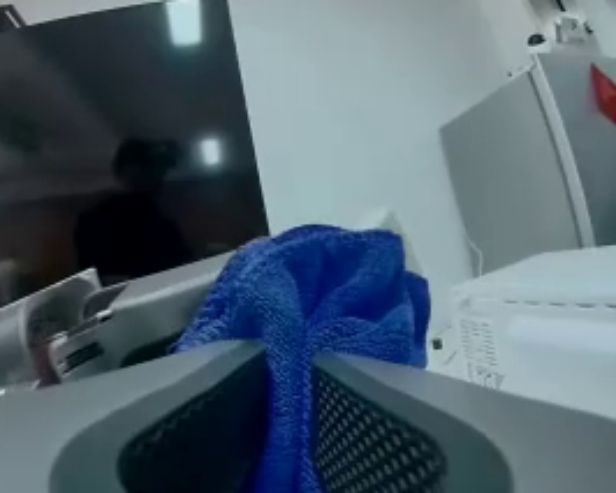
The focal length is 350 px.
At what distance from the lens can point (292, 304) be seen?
0.120 m

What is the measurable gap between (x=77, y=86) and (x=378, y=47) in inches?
45.28

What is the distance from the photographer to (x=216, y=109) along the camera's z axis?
0.595 m

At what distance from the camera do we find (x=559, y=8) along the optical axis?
125.7 cm

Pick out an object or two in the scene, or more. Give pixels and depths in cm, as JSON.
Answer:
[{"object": "blue cloth", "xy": [304, 373], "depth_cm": 11.5}]

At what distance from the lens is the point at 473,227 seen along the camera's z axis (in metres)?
1.240

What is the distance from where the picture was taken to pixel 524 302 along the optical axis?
492 mm

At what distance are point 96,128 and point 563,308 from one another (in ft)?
2.612

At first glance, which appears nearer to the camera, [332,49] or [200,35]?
[200,35]

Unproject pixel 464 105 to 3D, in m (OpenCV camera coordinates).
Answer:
(0.671, -0.575, 1.328)

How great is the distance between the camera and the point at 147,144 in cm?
56.7

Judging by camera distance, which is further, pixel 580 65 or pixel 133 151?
pixel 580 65

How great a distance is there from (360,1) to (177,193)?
125.3 centimetres

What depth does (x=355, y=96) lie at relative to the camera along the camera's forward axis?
1.225m

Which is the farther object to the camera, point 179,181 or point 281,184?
point 281,184

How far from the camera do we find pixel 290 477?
0.370 ft

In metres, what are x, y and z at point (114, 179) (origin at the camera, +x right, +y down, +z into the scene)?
(-0.340, -0.108, 0.555)

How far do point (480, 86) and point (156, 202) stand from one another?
1.434 m
